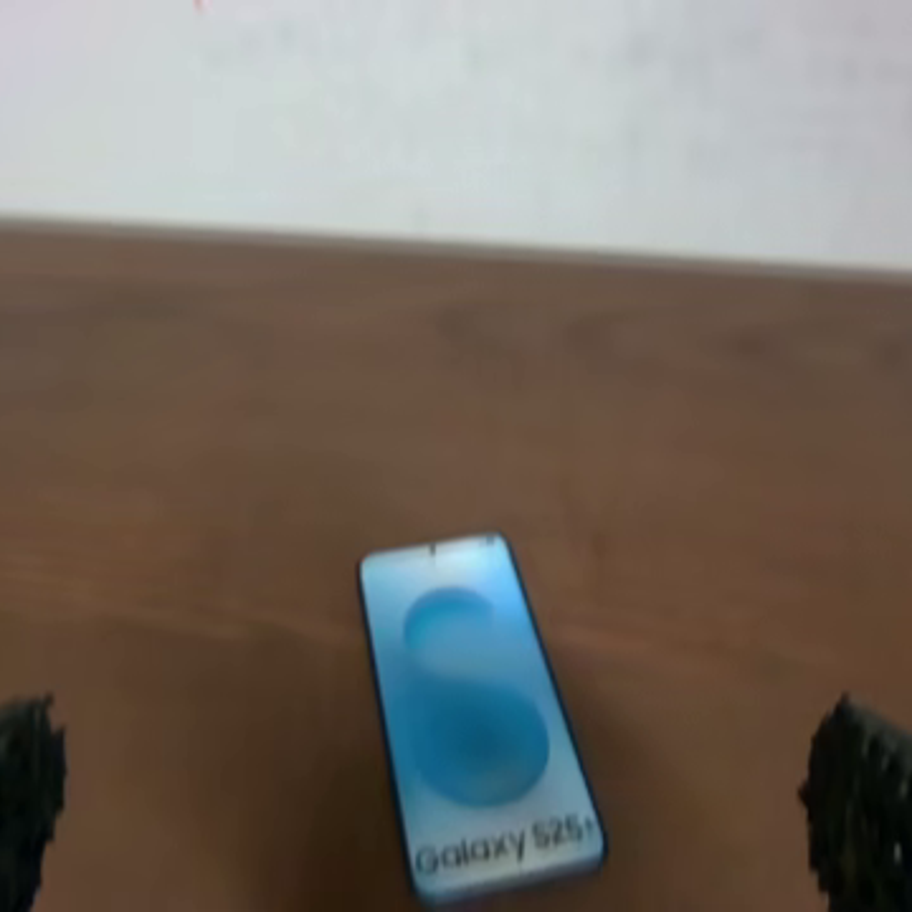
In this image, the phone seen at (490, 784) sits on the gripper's right.
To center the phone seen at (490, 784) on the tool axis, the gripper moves 0.019 m to the right and 0.181 m down.
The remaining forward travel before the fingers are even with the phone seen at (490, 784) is 0.159 m.
